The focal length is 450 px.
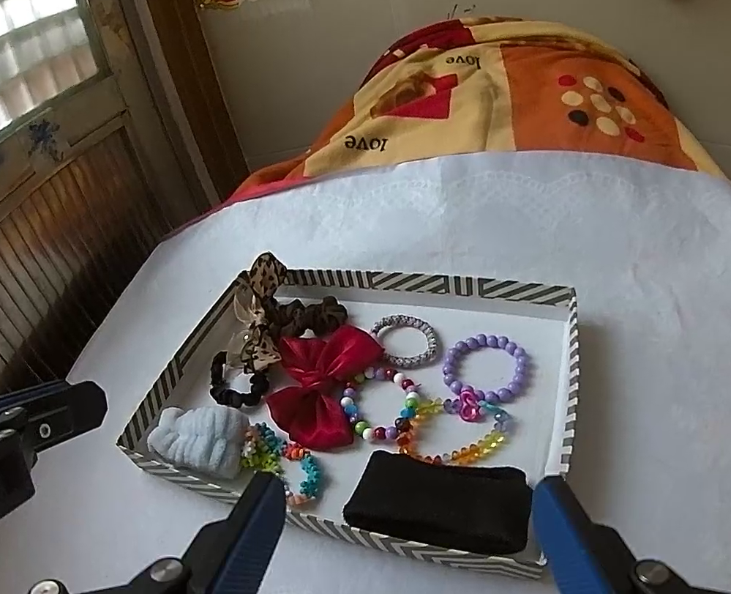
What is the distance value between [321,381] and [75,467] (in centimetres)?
27.0

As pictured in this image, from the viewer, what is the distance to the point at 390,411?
0.33m

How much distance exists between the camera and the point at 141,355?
1.496 feet

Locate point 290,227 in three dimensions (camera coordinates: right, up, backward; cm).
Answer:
(-8.8, 8.2, -51.7)

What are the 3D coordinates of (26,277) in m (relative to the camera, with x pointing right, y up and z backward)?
(-0.479, 0.047, -0.501)

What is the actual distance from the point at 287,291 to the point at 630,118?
49.3cm

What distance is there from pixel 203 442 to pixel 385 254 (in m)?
0.26

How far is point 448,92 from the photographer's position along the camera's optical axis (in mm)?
553

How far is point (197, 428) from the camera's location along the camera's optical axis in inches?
11.96

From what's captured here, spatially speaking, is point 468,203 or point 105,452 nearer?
point 105,452

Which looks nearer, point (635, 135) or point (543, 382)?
point (543, 382)

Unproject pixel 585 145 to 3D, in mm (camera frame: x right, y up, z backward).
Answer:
(247, 184, -455)

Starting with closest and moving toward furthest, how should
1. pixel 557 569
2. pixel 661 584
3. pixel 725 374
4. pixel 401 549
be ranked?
pixel 661 584 → pixel 557 569 → pixel 401 549 → pixel 725 374

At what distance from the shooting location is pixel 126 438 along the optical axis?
0.32 meters

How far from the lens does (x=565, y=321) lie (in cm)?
35.5

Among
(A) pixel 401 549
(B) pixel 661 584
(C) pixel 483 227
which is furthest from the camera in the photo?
(C) pixel 483 227

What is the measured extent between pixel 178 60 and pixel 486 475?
0.86 meters

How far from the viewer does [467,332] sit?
37.2cm

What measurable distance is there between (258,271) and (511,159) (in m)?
0.29

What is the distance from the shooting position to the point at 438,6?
63.4 centimetres

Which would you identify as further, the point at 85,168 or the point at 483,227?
the point at 85,168

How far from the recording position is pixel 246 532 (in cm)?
8.5

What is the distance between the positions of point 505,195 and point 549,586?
0.37 meters
